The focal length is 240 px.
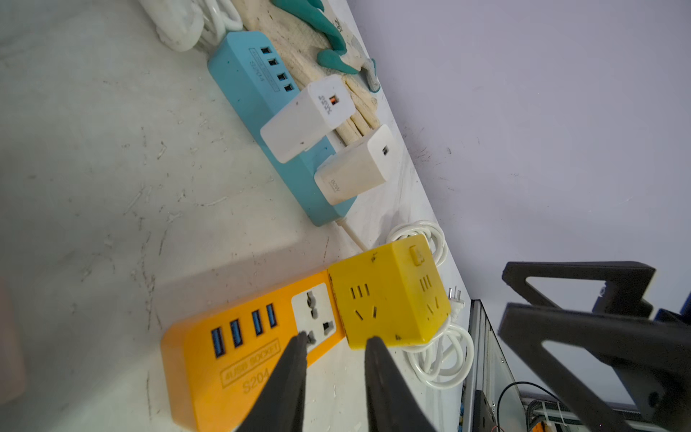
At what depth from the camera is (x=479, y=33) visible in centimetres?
42.1

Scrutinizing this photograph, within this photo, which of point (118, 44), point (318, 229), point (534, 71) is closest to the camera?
point (118, 44)

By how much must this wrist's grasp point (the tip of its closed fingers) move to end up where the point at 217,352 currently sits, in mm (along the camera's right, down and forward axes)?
(-59, 13, 21)

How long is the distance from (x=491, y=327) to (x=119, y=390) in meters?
0.705

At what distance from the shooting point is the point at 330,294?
18.2 cm

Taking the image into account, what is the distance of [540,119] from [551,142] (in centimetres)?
4.2

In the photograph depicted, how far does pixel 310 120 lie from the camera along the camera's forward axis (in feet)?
0.497

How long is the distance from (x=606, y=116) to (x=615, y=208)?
0.147m

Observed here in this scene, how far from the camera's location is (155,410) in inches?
4.61

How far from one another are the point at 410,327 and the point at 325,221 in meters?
0.116

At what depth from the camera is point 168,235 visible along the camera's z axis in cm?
14.1

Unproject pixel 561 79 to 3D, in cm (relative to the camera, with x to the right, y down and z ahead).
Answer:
(35.8, -20.1, 39.0)

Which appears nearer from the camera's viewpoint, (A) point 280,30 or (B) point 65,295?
(B) point 65,295

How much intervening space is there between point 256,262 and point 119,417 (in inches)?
3.72

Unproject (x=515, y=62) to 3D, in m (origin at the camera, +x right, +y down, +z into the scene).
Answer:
(0.297, -0.239, 0.410)

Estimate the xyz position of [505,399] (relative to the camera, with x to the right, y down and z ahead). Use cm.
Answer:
(35.8, 37.8, 52.3)

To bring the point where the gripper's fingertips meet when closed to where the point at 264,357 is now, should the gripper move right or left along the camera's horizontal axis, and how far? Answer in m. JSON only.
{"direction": "left", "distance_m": 0.041}

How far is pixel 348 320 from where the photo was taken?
0.174 metres

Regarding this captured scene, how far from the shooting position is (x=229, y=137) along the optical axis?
0.622 ft

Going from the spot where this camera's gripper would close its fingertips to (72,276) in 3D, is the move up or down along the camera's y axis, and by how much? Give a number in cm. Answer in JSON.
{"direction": "up", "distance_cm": 2.4}

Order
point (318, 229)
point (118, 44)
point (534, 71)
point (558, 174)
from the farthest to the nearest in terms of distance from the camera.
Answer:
point (558, 174) > point (534, 71) > point (318, 229) > point (118, 44)

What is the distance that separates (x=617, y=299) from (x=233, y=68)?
0.311m

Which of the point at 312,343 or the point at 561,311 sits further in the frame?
the point at 312,343

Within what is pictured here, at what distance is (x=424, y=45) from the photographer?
468mm

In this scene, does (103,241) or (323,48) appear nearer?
(103,241)

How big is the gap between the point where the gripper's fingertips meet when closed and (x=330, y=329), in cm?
8.5

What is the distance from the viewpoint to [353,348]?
172mm
